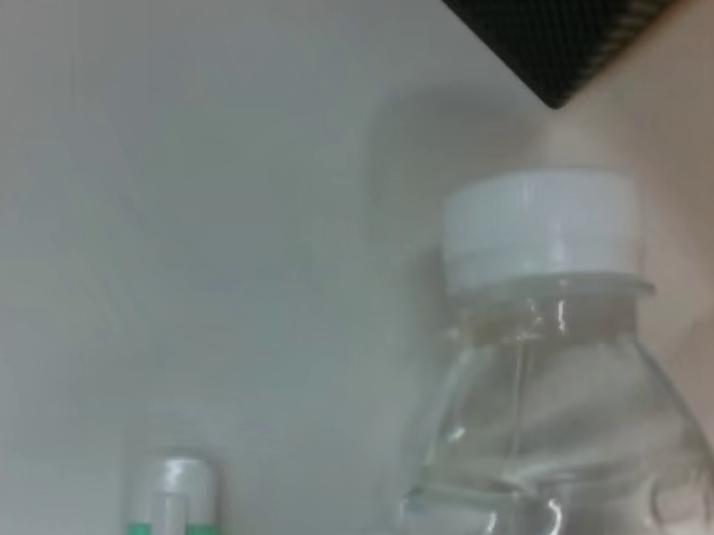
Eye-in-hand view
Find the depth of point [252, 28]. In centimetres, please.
Looks like 22.0 cm.
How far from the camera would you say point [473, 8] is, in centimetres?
Its depth is about 21.5 cm.
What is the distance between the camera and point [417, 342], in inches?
8.3 in.
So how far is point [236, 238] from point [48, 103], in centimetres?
Roughly 4.6 cm in a straight line.
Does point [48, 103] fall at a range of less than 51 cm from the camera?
yep
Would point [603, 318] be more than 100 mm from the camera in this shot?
yep
